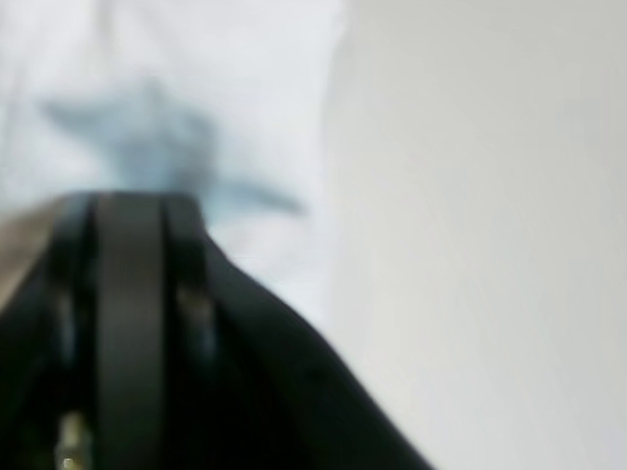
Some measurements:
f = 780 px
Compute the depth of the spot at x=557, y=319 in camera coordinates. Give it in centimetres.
15.4 centimetres
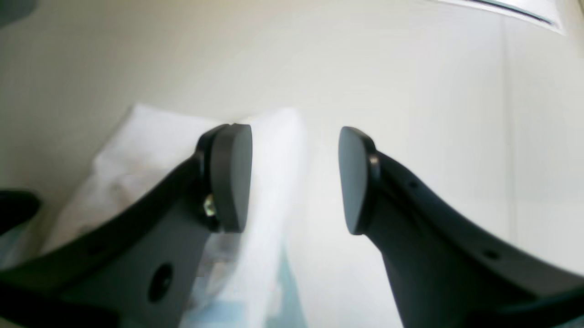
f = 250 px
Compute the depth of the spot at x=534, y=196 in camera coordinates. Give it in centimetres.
30.6 centimetres
